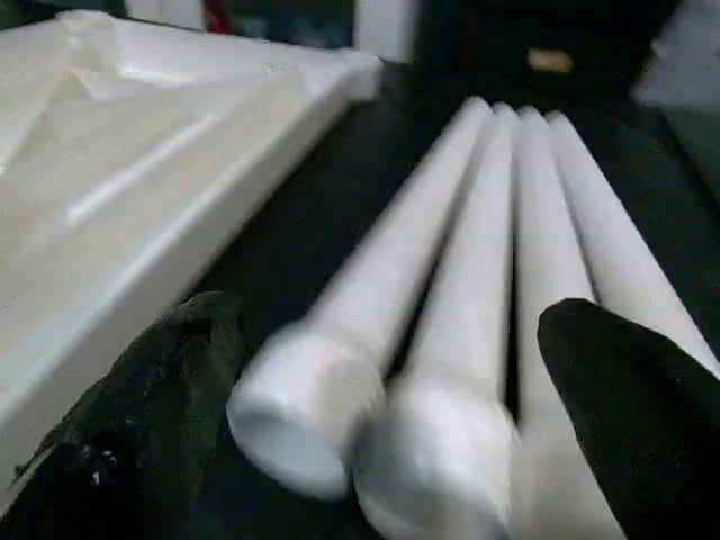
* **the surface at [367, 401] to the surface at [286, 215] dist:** 20.6 cm.
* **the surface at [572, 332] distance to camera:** 8.3 cm.
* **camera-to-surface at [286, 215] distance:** 33.4 cm.
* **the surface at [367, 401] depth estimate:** 15.6 cm.
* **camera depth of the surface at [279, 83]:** 42.7 cm.
